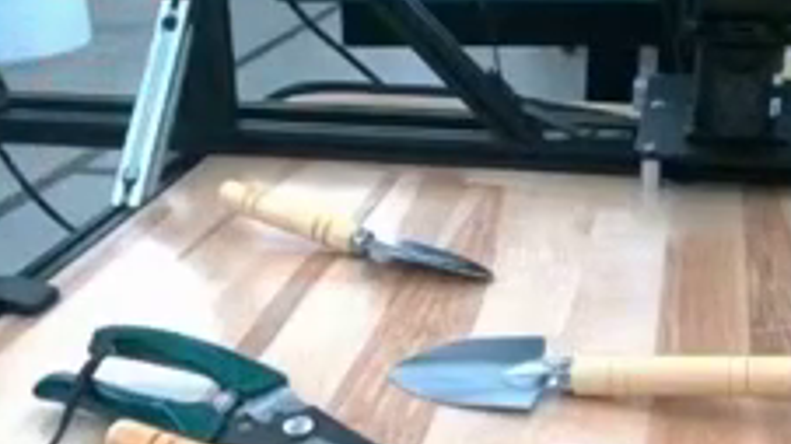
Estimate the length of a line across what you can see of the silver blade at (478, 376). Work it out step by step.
Physical size ≈ 6.7 cm
Edge pixels: (393, 380), (547, 373)
Size in pixels = √((547 - 393)² + (380 - 373)²) = 154 px
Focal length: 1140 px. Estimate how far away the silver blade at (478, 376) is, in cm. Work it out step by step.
Depth = focal length × physical size / size in pixels = 1140 × 6.7 / 154 = 49.6 cm
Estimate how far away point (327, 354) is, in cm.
52.0
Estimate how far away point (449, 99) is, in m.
0.83
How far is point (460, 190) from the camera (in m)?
0.73
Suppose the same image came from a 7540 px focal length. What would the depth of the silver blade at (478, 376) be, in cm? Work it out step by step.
Depth = focal length × physical size / size in pixels = 7540 × 6.7 / 154 = 328.0 cm
